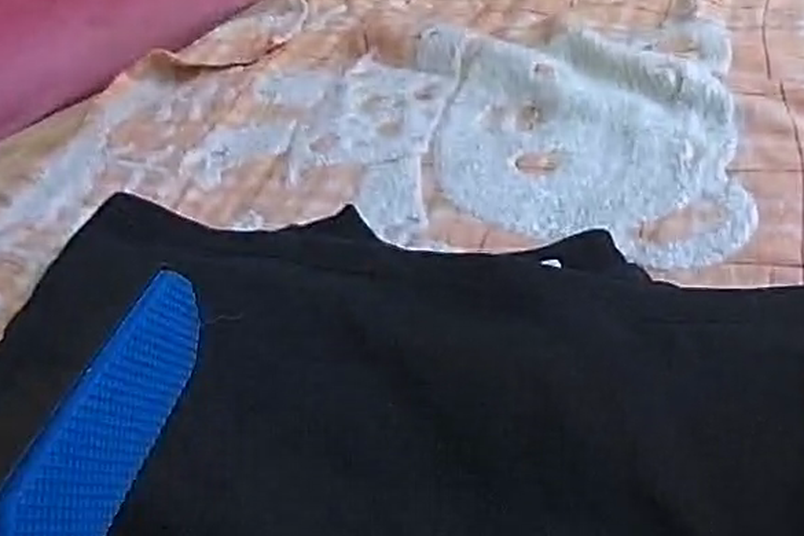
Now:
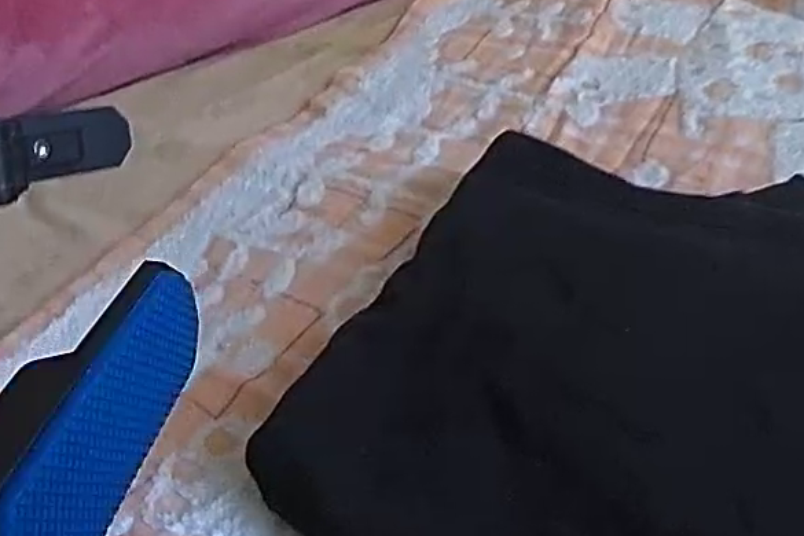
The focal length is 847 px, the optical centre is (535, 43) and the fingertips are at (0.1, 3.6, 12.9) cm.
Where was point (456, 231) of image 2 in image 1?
[56, 276]
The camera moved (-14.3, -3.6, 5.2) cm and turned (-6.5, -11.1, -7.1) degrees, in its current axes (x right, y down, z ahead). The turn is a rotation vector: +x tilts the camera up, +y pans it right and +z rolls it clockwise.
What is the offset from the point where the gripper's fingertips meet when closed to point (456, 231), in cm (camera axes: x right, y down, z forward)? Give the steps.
Match in image 1: (56, 276)
Lens distortion: too large to triangulate
Depth ≈ 37.1 cm
Right of the camera ≈ -3.5 cm
Down from the camera ≈ 8.4 cm
From the fingertips = (right, down, depth) - fingertips = (-3.5, 8.4, 37.1) - (0.1, 3.6, 12.9) = (-3.6, 4.8, 24.2) cm
If I closed now, would that point be between the fingertips? no
